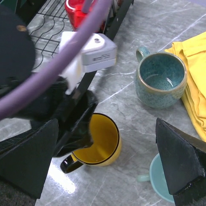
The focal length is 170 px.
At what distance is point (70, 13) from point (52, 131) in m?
0.353

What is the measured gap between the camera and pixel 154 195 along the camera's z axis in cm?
30.9

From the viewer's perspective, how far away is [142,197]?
0.311m

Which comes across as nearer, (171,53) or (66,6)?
(171,53)

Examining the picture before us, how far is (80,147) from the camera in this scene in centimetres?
26.0

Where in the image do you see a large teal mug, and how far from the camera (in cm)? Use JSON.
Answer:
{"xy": [160, 79], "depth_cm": 38.7}

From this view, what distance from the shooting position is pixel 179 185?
0.314ft

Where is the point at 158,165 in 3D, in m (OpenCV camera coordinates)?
(0.092, 0.105, 0.278)

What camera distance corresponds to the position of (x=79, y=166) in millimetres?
309

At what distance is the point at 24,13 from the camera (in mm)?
504

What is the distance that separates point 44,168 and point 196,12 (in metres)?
0.559

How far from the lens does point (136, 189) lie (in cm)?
31.8

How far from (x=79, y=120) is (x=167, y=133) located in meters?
0.111

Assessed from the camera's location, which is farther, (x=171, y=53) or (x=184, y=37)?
(x=184, y=37)

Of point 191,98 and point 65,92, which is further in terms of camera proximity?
point 191,98

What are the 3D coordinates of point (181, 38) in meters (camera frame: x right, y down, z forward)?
(0.212, -0.175, 0.442)

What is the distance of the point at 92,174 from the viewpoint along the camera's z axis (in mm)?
344

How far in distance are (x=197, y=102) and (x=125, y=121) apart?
154mm
